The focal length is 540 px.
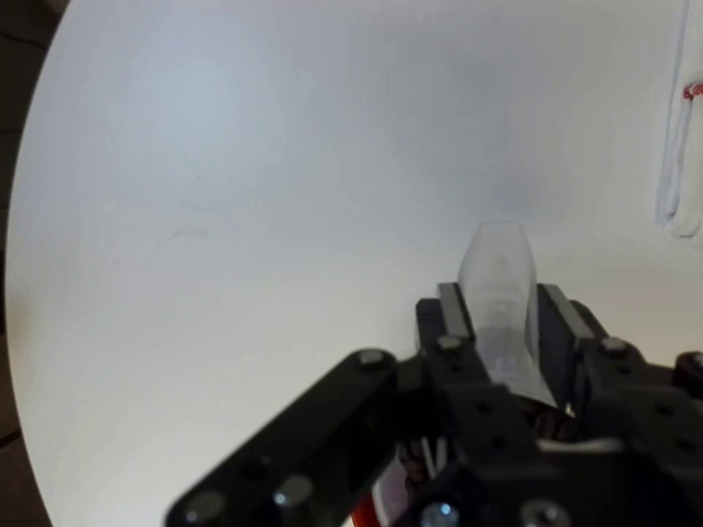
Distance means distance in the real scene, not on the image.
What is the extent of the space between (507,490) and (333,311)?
31.9 cm

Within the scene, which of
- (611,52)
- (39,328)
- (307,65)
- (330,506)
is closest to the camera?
(330,506)

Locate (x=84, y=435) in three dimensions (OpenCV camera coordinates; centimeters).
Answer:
(-21.3, 13.8, 45.1)

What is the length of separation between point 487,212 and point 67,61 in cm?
31.6

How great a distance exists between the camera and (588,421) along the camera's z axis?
11.2 centimetres

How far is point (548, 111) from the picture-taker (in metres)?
0.341

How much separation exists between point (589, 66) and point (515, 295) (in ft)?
0.738

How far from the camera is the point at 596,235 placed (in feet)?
1.140

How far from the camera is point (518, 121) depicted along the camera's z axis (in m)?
0.346

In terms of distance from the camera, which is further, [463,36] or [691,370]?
[463,36]

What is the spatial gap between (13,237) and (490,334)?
40.4 cm

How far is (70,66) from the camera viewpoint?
40.2 centimetres

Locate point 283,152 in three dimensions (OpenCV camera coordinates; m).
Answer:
(-0.047, -0.078, 0.381)

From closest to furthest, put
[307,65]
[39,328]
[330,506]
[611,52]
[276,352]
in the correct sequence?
[330,506]
[611,52]
[307,65]
[276,352]
[39,328]

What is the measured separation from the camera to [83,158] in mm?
412

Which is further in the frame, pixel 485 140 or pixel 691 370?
pixel 485 140

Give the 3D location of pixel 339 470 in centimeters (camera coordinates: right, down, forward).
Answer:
(-0.2, 4.0, 10.4)

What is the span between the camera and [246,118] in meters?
0.382

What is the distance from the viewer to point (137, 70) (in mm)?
392

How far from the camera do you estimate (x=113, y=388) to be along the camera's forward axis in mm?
438

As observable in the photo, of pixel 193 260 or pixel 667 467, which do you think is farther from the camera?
pixel 193 260

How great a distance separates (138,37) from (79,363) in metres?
0.250

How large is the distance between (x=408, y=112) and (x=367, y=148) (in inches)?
1.44
